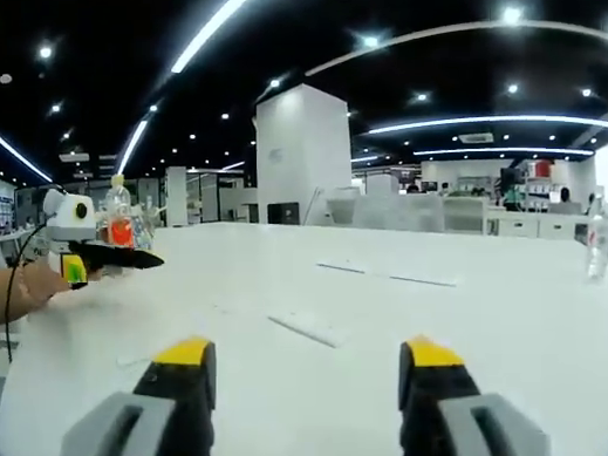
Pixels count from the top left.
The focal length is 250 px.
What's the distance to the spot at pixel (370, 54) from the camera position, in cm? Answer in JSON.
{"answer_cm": 245.9}
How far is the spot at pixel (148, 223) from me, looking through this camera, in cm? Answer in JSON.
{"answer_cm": 59.1}
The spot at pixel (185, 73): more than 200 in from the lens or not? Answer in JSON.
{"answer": false}
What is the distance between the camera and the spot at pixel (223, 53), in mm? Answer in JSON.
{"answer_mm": 2300}
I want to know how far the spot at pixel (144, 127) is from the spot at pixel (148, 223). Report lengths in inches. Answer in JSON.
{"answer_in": 176.0}
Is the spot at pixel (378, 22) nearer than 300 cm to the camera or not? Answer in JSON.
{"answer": true}
